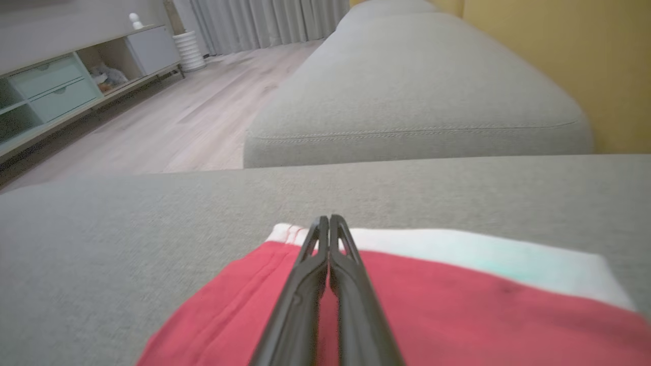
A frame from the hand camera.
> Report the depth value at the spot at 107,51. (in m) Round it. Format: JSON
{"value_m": 2.0}
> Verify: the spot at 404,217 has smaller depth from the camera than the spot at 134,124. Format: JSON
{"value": true}
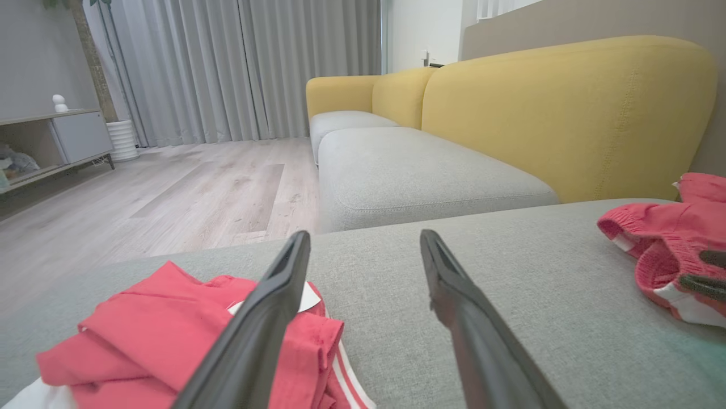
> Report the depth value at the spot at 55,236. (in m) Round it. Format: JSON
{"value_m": 1.2}
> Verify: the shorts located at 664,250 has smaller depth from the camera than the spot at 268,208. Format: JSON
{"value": true}
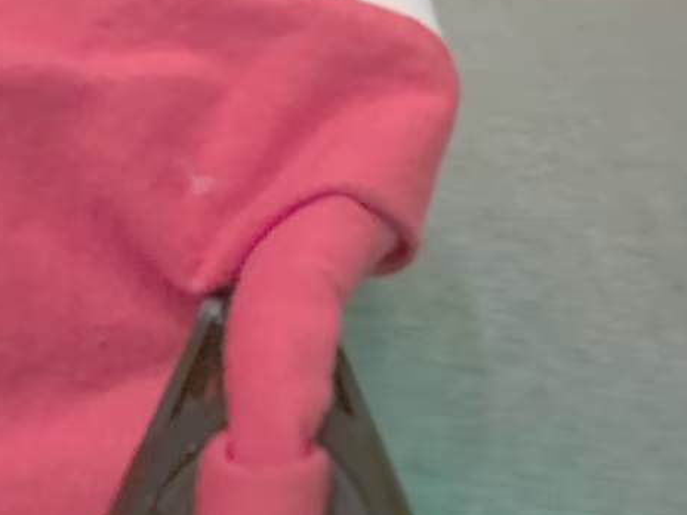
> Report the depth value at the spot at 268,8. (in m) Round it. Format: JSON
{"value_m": 0.1}
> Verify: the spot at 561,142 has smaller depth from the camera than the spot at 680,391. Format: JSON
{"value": false}
